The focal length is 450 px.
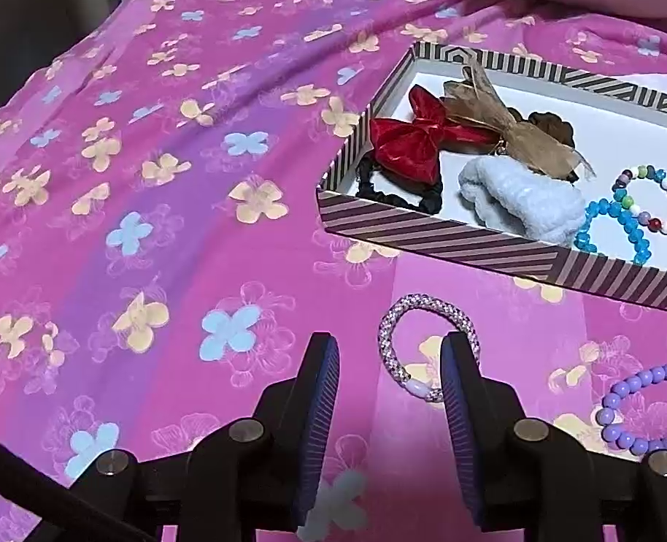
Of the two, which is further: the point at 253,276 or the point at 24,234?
the point at 24,234

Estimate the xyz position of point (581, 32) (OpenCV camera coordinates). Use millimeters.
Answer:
(313, -304, 450)

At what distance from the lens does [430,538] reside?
0.18 meters

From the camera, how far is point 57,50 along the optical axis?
43.98 inches

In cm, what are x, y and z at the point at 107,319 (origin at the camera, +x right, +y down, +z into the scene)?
(-15.0, 3.4, 27.0)

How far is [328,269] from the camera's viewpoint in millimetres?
278

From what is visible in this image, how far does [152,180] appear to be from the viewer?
34.6cm

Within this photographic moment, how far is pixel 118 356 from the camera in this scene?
0.25 m

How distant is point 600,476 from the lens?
65 millimetres

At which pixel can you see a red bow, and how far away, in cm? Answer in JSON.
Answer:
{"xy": [417, 139], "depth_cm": 30.4}

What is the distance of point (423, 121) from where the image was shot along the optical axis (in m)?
0.32

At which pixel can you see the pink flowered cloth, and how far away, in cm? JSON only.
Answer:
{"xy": [158, 120], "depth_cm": 38.3}

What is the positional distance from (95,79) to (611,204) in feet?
2.00

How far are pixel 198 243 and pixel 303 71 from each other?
22.8 cm

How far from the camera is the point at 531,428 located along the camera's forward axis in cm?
7.5

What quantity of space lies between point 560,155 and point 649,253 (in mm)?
90

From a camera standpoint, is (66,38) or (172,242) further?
(66,38)

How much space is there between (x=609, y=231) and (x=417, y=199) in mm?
138

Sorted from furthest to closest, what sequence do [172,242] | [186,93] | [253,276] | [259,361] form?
1. [186,93]
2. [172,242]
3. [253,276]
4. [259,361]
